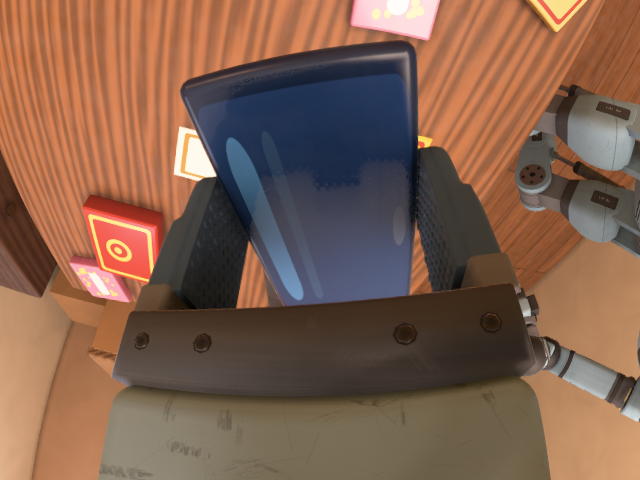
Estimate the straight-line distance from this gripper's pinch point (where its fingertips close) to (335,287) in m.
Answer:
0.057

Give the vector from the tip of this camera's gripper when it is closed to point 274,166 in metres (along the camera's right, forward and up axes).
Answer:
(-0.017, -0.019, 0.008)

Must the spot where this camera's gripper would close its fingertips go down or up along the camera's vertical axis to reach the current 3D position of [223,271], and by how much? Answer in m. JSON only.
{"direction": "down", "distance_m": 0.029}

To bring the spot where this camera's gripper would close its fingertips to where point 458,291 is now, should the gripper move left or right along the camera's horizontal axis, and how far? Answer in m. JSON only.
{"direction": "right", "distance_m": 0.028}

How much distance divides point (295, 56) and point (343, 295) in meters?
0.124

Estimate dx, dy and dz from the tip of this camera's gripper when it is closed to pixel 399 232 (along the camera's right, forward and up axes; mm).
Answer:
(32, 5, -14)

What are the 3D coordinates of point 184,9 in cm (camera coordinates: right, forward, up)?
(-21.9, 41.3, 37.3)

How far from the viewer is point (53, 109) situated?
1.708ft

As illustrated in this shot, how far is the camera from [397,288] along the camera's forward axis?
0.554 ft

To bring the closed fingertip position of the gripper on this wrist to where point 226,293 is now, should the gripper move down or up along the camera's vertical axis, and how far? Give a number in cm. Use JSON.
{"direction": "down", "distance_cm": 3.7}

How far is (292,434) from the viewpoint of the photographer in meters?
0.051

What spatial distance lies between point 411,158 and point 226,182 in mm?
66

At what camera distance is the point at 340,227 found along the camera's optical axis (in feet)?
0.440

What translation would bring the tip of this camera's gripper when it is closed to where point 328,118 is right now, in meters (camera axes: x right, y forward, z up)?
(0.001, -0.034, 0.020)

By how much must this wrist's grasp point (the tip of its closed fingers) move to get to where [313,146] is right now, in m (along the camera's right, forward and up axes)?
(-0.003, -0.026, 0.013)

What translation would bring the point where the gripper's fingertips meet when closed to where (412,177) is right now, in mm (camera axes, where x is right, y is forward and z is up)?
(32, -17, 5)

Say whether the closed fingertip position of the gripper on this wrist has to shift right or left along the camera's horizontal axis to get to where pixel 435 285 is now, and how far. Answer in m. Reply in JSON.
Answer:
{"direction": "right", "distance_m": 0.037}

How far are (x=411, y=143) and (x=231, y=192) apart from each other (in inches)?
2.64

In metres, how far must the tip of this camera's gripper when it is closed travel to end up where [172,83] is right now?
0.542

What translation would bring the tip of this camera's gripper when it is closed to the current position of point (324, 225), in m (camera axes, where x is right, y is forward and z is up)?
(0.001, 0.003, -0.011)
